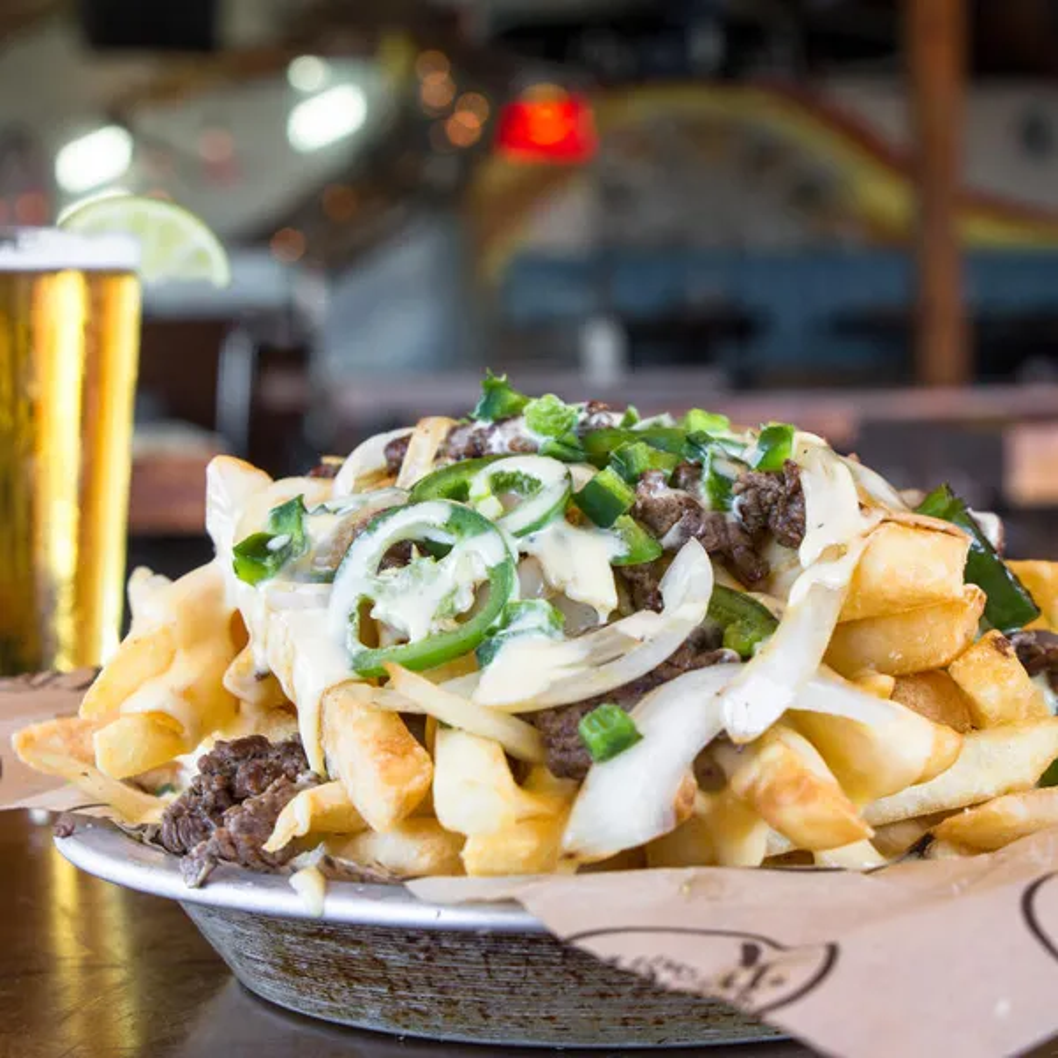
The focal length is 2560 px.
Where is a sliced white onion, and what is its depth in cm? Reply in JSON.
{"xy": [602, 648], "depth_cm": 52.8}
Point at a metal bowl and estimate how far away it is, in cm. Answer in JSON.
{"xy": [417, 961], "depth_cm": 50.6}
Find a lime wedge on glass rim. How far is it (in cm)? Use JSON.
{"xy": [157, 237], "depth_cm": 83.7}
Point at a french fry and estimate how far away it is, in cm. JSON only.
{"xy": [880, 750], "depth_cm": 51.4}
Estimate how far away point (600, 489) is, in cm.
55.6
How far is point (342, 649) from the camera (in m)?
0.54
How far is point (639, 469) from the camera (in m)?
0.57
